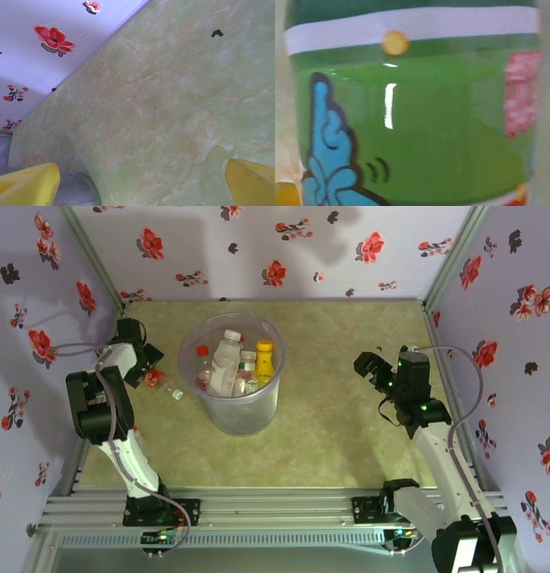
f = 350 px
the bottle near (420, 124) range from camera:
69 mm.
the surface at (545, 132) camera distance:
136 mm.
depth to the surface at (328, 126):
76 mm.
the surface at (475, 188) depth value:
72 mm.
